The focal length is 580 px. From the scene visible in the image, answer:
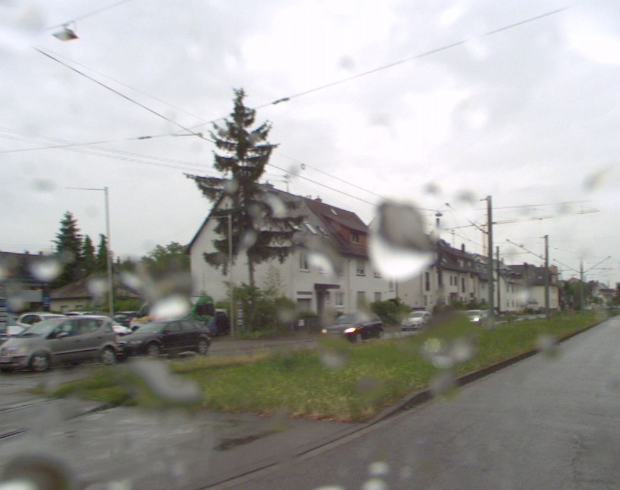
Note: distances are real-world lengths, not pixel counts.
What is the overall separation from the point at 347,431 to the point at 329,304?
133 ft

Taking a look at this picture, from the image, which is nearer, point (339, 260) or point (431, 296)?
point (339, 260)

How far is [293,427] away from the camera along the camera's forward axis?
799cm

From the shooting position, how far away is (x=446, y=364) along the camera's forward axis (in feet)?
40.7

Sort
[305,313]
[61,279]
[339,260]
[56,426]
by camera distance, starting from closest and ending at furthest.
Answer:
[56,426] → [305,313] → [339,260] → [61,279]

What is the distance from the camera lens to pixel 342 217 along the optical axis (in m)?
58.5

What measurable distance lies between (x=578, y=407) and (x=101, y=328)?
14.8 m

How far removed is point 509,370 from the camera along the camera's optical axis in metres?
13.2

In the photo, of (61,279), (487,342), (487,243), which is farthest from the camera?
(61,279)

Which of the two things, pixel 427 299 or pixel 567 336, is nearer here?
pixel 567 336

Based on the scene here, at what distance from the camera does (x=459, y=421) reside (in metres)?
7.37

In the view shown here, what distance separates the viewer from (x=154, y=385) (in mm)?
11038

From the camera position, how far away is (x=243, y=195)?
121 ft

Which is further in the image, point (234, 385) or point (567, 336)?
point (567, 336)

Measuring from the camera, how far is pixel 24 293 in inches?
1634

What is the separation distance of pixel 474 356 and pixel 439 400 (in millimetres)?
5340

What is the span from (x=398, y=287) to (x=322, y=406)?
201 feet

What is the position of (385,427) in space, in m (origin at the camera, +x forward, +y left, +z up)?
(7.05, -0.97, -2.27)

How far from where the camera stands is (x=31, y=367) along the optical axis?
1639 centimetres

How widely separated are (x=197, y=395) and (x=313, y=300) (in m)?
36.3

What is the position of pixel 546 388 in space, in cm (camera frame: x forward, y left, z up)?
(1035, -442, -262)

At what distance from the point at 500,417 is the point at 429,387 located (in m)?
1.93

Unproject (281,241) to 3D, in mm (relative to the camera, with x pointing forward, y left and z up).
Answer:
(37787, 1727, 134)
